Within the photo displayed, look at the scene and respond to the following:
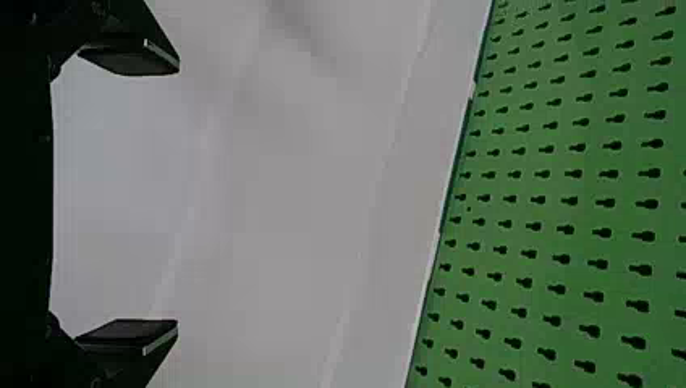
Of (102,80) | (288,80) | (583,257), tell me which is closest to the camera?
(102,80)

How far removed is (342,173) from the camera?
539mm

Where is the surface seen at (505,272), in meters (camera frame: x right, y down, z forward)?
(0.282, 0.132, 0.610)

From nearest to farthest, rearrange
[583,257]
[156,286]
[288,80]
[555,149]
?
[156,286] → [288,80] → [583,257] → [555,149]

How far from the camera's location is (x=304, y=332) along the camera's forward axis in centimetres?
50.2

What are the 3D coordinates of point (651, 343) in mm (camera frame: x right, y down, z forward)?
(401, 192, 452)

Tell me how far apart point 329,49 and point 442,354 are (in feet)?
1.821

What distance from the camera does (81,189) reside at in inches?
12.76

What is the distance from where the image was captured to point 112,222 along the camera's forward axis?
0.342m

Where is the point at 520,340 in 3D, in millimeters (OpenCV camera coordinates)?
(284, 232, 562)

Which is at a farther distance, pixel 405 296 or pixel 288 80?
pixel 405 296

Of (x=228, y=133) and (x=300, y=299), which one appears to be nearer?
(x=228, y=133)

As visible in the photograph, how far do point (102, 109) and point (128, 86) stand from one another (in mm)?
34

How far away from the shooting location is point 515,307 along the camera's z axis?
0.578 m

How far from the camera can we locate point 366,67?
0.564 m

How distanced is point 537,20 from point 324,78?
55.5 cm

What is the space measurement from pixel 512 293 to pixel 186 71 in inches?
23.10

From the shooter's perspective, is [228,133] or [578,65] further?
[578,65]

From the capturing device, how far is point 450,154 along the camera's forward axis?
74.1 cm

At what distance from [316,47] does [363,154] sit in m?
0.175

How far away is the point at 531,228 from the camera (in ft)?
2.021

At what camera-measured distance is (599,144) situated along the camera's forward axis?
1.902 feet

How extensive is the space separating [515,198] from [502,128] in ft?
0.519
